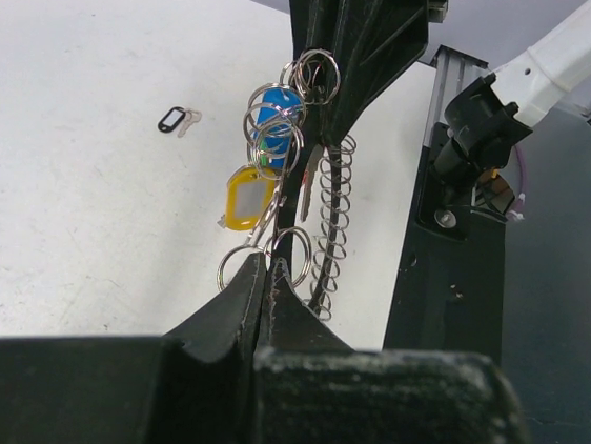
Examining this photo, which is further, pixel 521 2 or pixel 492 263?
pixel 521 2

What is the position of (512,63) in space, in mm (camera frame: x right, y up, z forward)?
(232, 170, 446)

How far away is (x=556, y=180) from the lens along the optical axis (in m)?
0.64

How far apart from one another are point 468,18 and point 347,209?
441mm

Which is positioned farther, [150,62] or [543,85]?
[150,62]

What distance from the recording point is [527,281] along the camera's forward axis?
532 millimetres

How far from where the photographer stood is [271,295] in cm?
10.5

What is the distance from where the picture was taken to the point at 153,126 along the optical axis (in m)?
0.54

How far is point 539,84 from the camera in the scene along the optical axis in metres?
0.42

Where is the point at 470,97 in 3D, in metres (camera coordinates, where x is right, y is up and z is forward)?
(0.202, 0.144, 0.482)

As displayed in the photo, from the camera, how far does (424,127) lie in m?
0.64

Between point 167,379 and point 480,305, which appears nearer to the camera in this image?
point 167,379

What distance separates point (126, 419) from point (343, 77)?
0.18 m

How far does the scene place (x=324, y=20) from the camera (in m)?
0.18

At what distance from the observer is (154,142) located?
52.3 cm

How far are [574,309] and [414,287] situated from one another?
21.2 centimetres

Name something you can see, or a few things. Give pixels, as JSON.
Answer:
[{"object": "keys", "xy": [247, 195]}]

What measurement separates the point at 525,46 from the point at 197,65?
1.831 feet
